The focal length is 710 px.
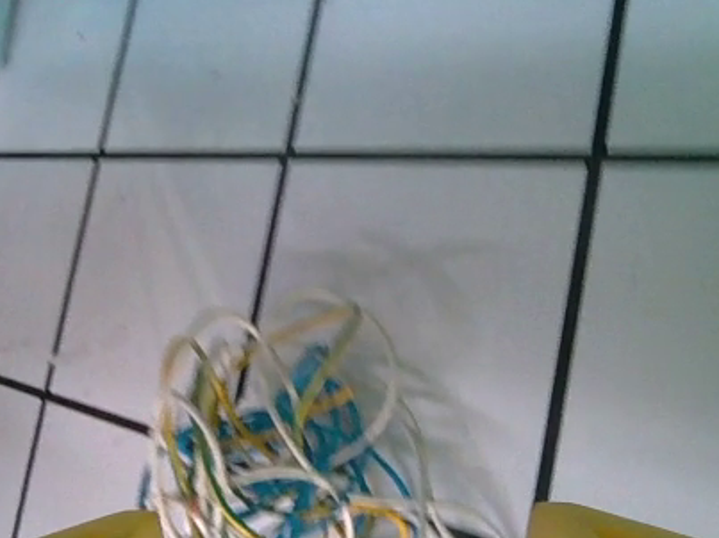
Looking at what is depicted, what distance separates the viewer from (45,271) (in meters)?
0.291

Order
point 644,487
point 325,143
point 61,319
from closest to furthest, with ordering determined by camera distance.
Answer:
point 644,487, point 325,143, point 61,319

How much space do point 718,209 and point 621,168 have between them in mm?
24

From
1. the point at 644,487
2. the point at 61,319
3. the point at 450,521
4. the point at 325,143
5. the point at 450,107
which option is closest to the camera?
the point at 644,487

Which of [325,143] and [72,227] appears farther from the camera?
[72,227]

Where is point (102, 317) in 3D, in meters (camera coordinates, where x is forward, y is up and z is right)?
(0.266, -0.019, -0.099)

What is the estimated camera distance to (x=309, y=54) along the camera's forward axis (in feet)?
0.777

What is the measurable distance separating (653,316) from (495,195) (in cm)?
5.2

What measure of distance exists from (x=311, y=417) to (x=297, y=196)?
7.3cm

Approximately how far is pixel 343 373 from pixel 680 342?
88mm

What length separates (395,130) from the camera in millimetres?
213

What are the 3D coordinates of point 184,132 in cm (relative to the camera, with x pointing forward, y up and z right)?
(26.2, 5.1, -6.5)

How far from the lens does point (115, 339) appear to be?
0.260 metres

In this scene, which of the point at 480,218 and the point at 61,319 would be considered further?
the point at 61,319

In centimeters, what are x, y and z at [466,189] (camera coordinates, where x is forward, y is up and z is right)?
(19.7, 2.2, 2.9)

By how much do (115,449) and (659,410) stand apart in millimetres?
182

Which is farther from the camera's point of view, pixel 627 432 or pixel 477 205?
pixel 477 205

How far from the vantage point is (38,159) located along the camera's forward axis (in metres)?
0.310

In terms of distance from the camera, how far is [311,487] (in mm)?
177

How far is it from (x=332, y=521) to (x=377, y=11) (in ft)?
0.505

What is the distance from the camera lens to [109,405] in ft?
0.837

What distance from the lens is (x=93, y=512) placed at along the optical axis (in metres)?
0.249

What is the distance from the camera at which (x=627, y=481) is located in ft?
0.530
